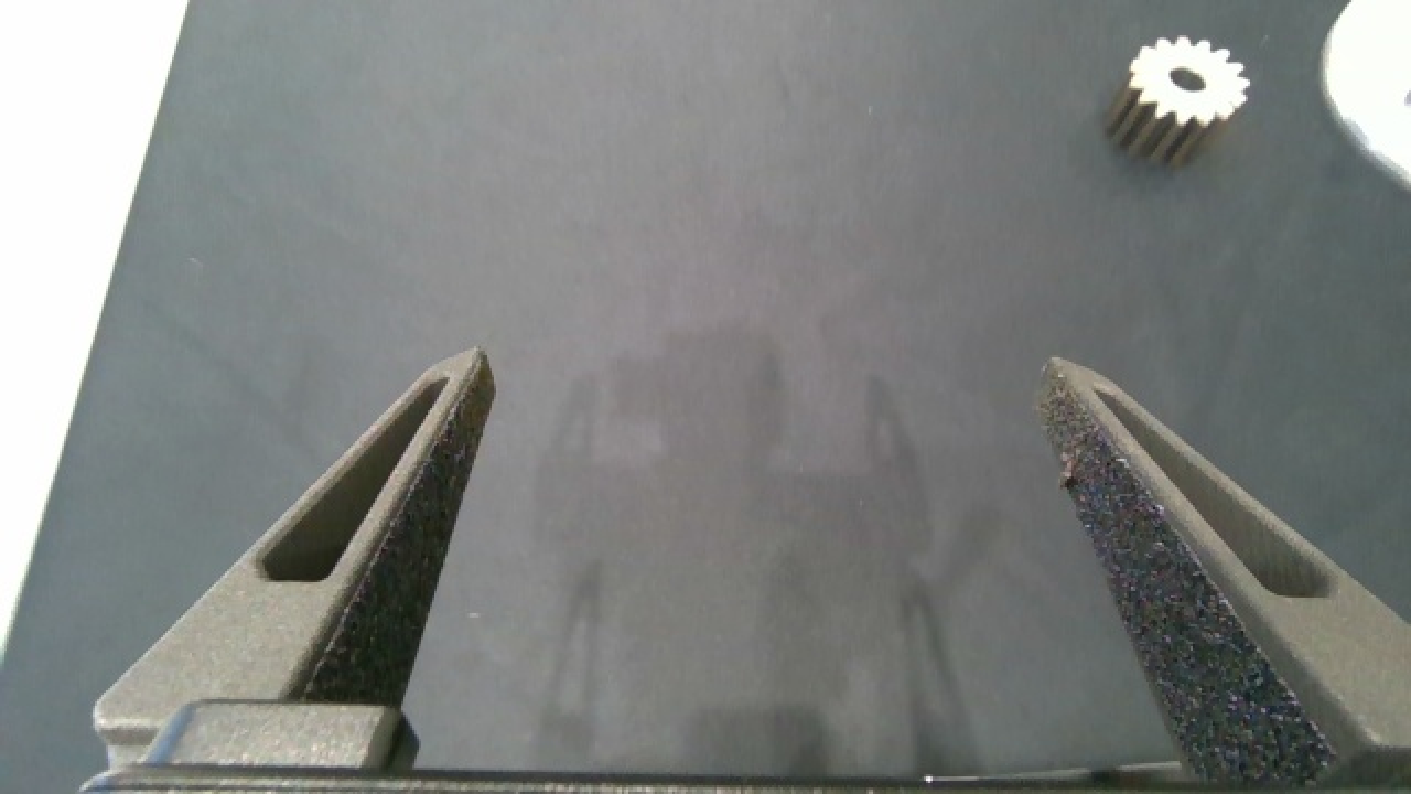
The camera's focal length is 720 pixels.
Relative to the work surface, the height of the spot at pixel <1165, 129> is 0.017m.
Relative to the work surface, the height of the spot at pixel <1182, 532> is 0.151m.
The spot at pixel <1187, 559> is 0.151m above the work surface.
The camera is 0.239m above the work surface.
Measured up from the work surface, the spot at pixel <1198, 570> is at 0.153m.
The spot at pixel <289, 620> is 0.166m above the work surface.
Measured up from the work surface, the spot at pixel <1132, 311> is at 0.000m.
